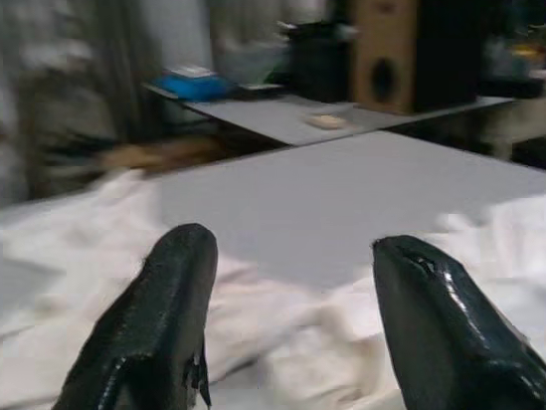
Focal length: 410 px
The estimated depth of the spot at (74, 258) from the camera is 18.2 in.
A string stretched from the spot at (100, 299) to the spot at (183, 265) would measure 13.6 in.
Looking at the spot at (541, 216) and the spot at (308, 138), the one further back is the spot at (308, 138).
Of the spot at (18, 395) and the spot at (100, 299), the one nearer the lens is the spot at (18, 395).
